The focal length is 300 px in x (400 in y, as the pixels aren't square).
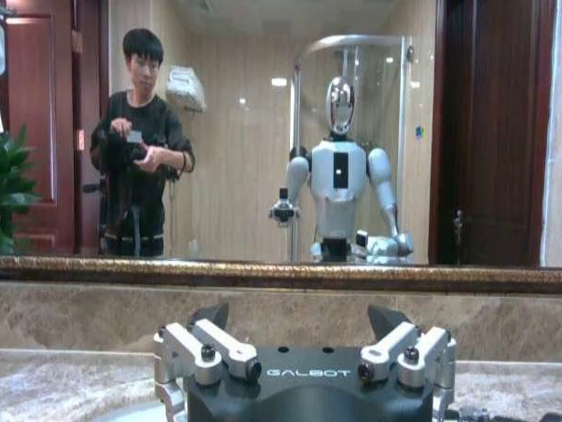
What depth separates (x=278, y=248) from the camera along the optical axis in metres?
2.926

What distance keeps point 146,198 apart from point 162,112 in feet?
1.176

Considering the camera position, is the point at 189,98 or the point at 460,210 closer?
the point at 460,210

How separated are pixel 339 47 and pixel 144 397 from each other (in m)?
2.390

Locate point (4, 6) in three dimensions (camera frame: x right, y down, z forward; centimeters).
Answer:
(-173.5, -96.0, 192.8)

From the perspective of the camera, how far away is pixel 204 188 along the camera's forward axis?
299.2 centimetres

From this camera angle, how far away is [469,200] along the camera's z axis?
5.416 ft

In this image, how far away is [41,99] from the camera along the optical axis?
1956mm

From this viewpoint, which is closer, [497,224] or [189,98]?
[497,224]

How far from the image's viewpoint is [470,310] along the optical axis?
751mm

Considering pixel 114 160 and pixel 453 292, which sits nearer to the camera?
pixel 453 292

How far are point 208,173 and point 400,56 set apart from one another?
74.02 inches

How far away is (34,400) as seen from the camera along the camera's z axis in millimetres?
590

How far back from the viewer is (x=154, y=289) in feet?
2.468

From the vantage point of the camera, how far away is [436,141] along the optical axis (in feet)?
5.920

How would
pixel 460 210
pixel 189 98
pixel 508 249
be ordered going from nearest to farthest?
1. pixel 508 249
2. pixel 460 210
3. pixel 189 98

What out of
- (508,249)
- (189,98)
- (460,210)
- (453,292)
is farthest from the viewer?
(189,98)

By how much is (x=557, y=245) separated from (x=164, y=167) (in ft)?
5.451

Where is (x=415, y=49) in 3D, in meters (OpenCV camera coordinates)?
(1.027, -0.925, 2.306)

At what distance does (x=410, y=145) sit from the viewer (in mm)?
2323

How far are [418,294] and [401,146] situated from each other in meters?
1.801

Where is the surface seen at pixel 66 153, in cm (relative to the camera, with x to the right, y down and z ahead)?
(-138.0, -28.0, 196.1)

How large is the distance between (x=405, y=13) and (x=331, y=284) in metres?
2.382
